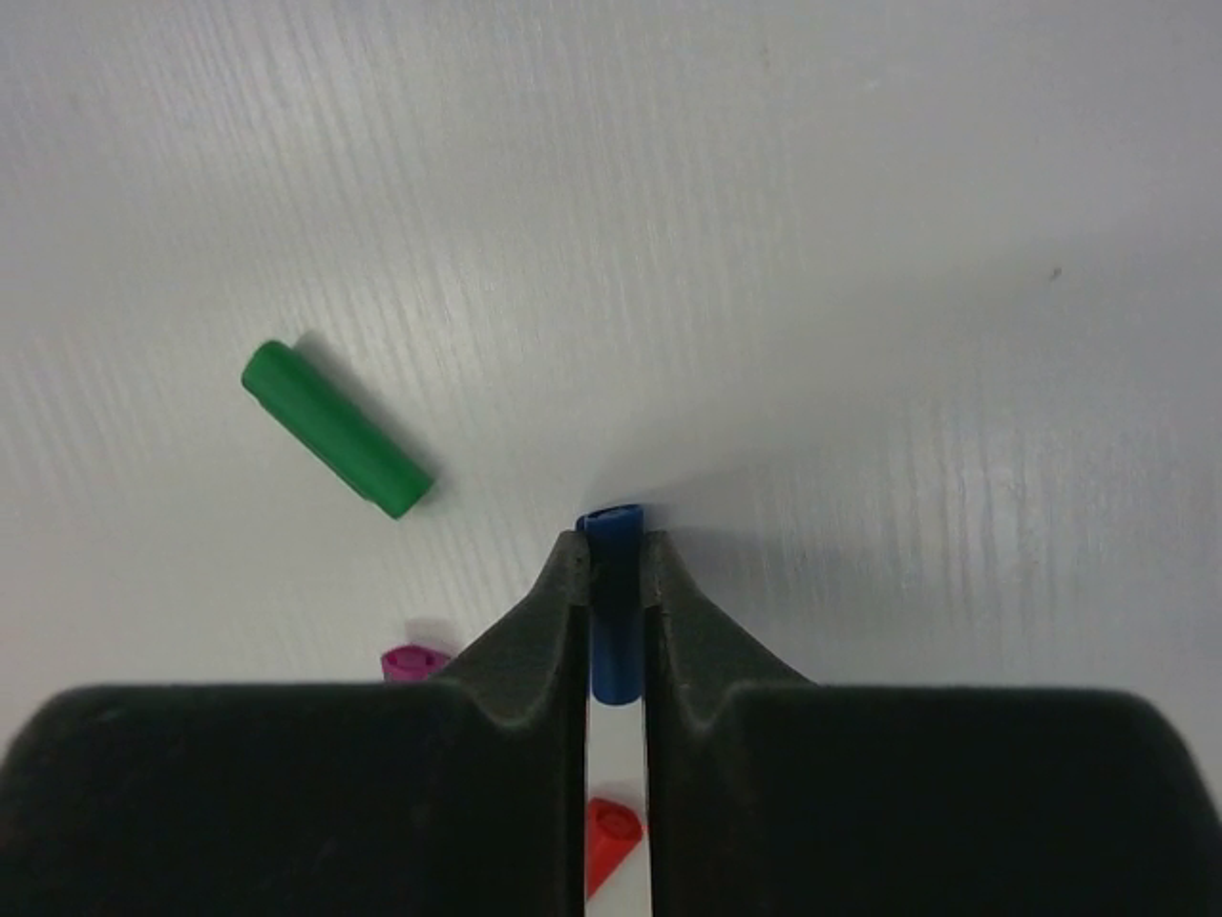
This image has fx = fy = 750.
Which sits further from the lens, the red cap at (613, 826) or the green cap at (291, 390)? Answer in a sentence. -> Of the green cap at (291, 390) and the red cap at (613, 826), the one with the larger depth is the red cap.
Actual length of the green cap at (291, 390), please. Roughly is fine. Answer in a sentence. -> The length of the green cap at (291, 390) is about 4 cm.
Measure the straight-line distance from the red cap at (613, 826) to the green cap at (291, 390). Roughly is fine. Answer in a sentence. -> Taking depth into account, the red cap at (613, 826) and the green cap at (291, 390) are 11 cm apart.
